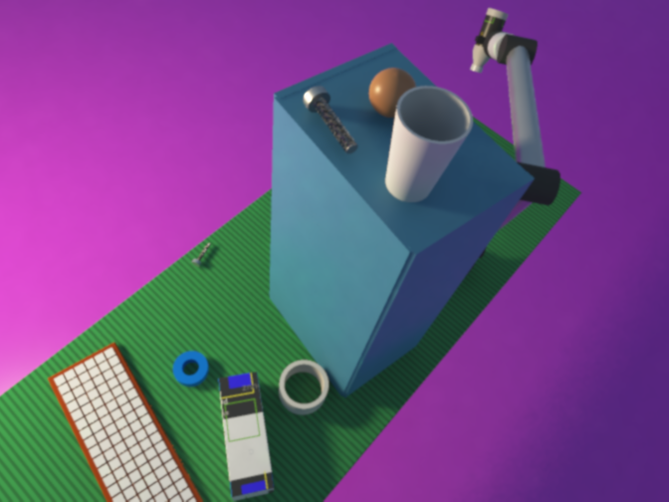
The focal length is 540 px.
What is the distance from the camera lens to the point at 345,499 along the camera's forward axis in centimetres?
177.7

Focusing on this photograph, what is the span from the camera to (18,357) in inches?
74.35

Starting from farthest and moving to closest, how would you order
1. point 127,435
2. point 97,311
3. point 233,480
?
point 97,311 → point 127,435 → point 233,480

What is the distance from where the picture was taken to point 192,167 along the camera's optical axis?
2.38 metres

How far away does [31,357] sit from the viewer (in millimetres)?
1893

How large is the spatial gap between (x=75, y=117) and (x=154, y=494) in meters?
2.03

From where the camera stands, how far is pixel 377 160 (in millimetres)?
619

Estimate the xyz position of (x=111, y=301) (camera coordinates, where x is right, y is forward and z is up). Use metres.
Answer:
(-0.837, 2.028, -0.189)

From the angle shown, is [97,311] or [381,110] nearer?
[381,110]

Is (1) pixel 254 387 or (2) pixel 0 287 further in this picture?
(2) pixel 0 287

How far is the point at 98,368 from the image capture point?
101.8 cm

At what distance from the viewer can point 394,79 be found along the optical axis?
23.99 inches

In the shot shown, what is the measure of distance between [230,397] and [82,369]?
0.29 metres

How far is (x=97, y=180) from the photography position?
7.503 feet

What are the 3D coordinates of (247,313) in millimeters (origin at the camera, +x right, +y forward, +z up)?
(-181, 1122, -130)

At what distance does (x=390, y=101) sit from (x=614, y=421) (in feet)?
6.24

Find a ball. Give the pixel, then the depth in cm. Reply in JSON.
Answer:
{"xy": [389, 90], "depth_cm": 60.9}

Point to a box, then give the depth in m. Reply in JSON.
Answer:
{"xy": [245, 436], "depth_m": 0.937}

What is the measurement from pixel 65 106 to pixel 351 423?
2.16 m
